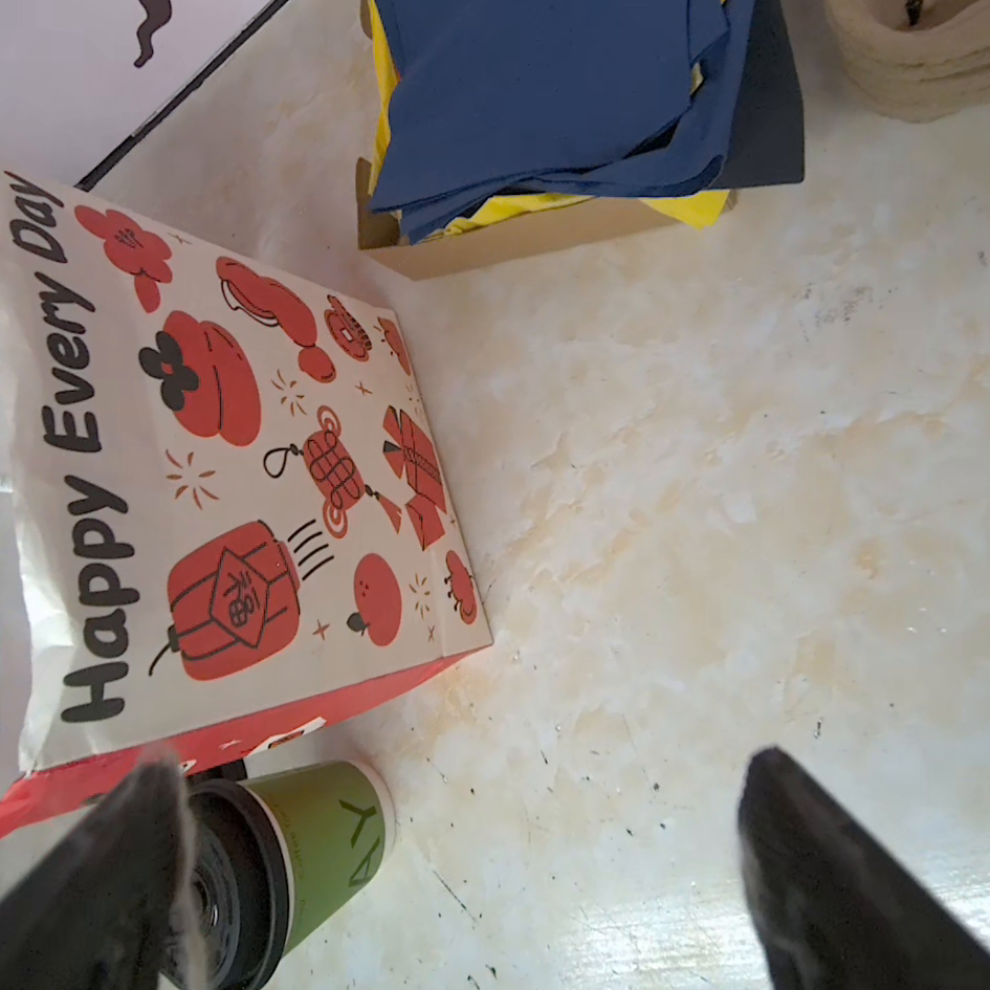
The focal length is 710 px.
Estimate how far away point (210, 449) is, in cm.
26.5
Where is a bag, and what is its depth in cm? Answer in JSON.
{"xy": [133, 550], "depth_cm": 22.0}
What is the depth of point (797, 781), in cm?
8.3
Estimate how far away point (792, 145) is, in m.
0.30
